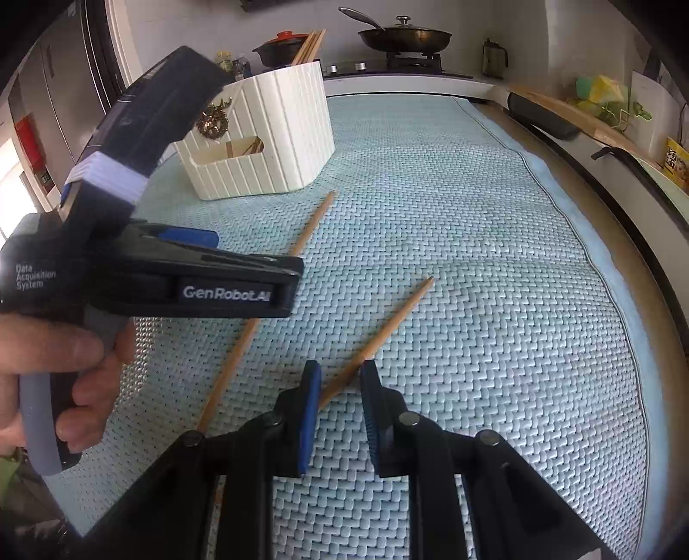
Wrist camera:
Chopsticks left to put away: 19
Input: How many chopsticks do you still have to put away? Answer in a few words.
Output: 19 chopsticks
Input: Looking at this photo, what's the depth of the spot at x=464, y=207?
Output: About 0.202 m.
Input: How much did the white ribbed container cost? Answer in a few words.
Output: Can't tell from the photo.
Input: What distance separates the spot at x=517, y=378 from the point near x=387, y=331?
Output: They're about 0.077 m apart.
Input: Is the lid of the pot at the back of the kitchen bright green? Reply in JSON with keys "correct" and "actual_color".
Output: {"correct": false, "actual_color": "orange-red"}
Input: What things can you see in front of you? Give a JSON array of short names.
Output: ["wooden chopsticks", "white ribbed container", "light blue woven mat", "lidded pan", "pot", "stove", "hand holding a black gripper device"]
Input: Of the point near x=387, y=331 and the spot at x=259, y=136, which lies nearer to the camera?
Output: It looks like the point near x=387, y=331 is nearer.
